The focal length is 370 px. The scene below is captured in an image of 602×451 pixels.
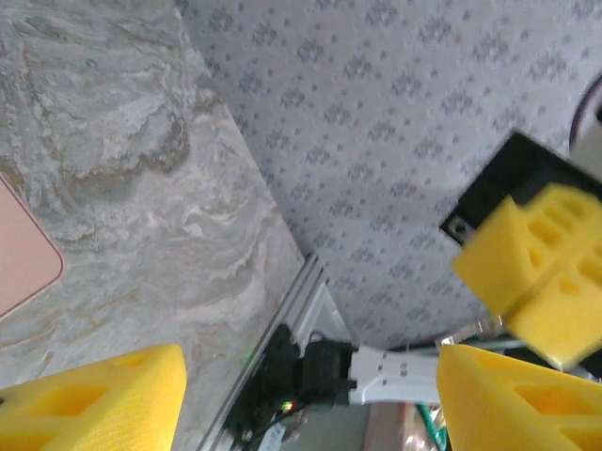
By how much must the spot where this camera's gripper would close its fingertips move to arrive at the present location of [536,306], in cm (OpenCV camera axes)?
(6.5, -1.2, 1.3)

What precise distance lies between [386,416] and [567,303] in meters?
0.74

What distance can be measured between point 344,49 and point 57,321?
0.56 metres

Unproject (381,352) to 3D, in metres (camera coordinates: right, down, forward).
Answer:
(0.100, 0.167, 0.483)

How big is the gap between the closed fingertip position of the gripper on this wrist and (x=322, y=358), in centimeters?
41.9

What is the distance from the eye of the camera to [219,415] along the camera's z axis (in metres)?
0.47

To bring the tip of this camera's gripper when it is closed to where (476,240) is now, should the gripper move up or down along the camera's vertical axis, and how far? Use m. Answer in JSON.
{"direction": "up", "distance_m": 0.030}

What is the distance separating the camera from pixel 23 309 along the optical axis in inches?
12.30

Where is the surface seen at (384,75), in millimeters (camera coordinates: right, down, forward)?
(131, -252, 614)

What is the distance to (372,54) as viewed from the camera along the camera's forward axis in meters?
0.60

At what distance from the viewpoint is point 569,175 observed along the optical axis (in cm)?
15.5

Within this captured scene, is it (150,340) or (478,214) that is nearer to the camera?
(478,214)

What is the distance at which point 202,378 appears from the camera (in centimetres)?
46.0

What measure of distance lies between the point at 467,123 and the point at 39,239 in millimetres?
602

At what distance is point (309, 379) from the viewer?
0.48 meters

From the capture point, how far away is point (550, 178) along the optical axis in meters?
0.14

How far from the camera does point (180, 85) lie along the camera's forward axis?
1.843 feet

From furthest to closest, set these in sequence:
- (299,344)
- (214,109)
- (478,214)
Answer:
(299,344)
(214,109)
(478,214)

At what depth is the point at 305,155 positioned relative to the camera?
2.371 ft

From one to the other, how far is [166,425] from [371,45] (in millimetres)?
634

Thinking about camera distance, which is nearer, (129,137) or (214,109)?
(129,137)

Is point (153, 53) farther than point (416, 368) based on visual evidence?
Yes

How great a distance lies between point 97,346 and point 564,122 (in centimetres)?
69.7

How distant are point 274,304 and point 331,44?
0.45 meters

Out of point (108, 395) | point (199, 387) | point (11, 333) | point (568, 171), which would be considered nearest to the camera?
point (108, 395)

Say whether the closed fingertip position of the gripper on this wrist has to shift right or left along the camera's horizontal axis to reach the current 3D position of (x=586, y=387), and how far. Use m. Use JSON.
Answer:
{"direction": "right", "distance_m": 0.050}

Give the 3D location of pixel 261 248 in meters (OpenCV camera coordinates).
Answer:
(-0.076, 0.039, 0.643)
